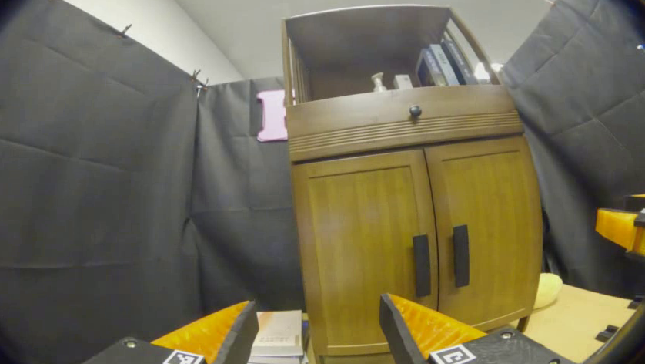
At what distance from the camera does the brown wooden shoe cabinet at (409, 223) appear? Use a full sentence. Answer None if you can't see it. Relative to the camera, the brown wooden shoe cabinet at (409, 223) sits at a depth of 535 mm.
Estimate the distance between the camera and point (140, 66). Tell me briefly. The distance between the lens and point (140, 66) is 992 mm.
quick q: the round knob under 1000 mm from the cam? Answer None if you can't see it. yes
